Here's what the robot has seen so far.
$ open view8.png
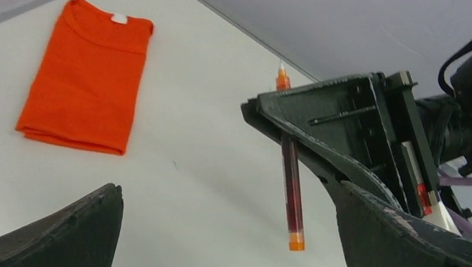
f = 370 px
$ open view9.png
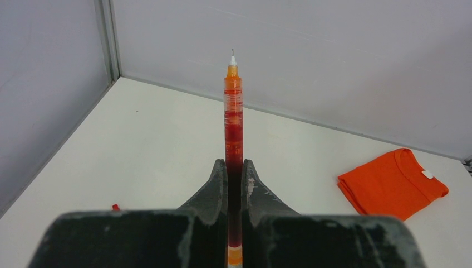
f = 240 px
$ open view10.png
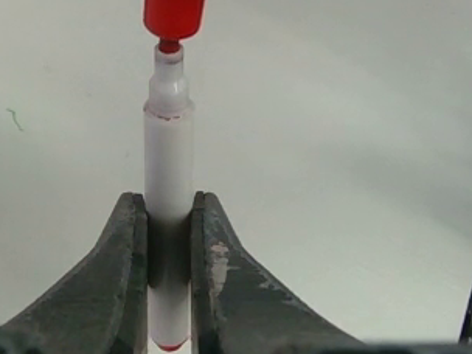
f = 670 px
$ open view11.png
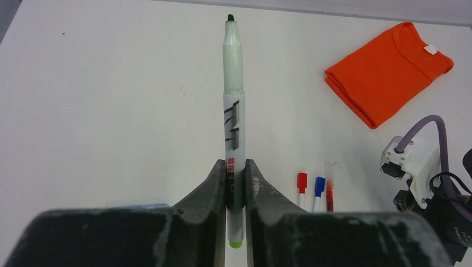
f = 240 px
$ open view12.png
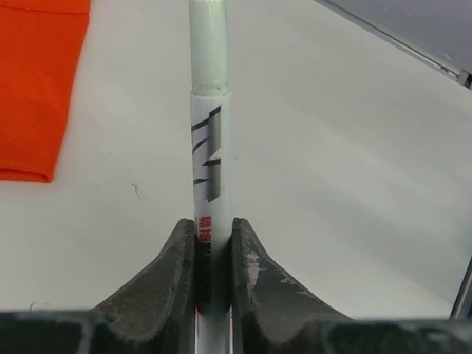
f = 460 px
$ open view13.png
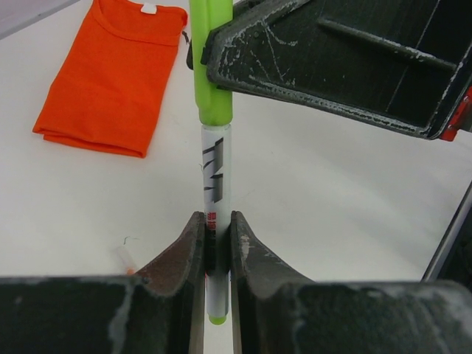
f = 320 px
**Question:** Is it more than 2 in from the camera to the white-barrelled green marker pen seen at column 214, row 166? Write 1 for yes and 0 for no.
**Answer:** 1

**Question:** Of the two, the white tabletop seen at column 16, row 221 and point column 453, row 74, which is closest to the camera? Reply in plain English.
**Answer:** Weighing the white tabletop seen at column 16, row 221 against point column 453, row 74 for camera distance, the nearer is point column 453, row 74.

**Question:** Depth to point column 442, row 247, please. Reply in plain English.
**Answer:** The estimated depth of point column 442, row 247 from the camera is 17.0 in.

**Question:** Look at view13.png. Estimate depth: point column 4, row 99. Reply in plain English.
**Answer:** As far as I can tell, point column 4, row 99 is 17.3 in from the camera.

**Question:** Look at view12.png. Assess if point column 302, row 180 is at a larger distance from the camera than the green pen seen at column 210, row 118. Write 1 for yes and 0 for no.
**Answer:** 1

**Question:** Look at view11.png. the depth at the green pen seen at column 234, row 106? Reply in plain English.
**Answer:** The distance between the camera and the green pen seen at column 234, row 106 comes out to 4.2 in.

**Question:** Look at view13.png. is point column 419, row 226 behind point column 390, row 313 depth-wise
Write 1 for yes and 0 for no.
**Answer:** 1

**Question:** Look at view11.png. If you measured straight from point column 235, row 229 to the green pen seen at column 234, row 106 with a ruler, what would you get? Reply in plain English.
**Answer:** Taking depth into account, point column 235, row 229 and the green pen seen at column 234, row 106 are 2.5 in apart.

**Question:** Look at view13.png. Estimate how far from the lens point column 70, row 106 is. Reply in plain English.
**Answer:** Along the camera's viewing axis, point column 70, row 106 is 16.8 in out.

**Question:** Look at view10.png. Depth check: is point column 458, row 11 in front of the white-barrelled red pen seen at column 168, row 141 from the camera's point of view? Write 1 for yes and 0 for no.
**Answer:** 0

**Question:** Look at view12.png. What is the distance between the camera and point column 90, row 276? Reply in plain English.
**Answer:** The scene depth at point column 90, row 276 is 15.2 in.

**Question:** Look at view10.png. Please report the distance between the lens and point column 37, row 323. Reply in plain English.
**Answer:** The distance between the lens and point column 37, row 323 is 3.1 in.

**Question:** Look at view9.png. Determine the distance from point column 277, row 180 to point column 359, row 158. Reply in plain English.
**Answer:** As the crow flies, point column 277, row 180 to point column 359, row 158 is 10.9 in.

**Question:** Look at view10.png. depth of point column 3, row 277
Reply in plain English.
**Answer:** The estimated depth of point column 3, row 277 from the camera is 14.4 in.

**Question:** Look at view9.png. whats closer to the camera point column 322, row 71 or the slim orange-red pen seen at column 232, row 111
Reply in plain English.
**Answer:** Point column 322, row 71 and the slim orange-red pen seen at column 232, row 111 differ in depth, and the closer of them is the slim orange-red pen seen at column 232, row 111.

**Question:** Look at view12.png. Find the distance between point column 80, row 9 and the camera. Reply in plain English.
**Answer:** The camera sees point column 80, row 9 at a depth of 19.7 in.

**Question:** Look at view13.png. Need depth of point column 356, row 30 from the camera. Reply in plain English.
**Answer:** Point column 356, row 30 is at a depth of 3.8 in.

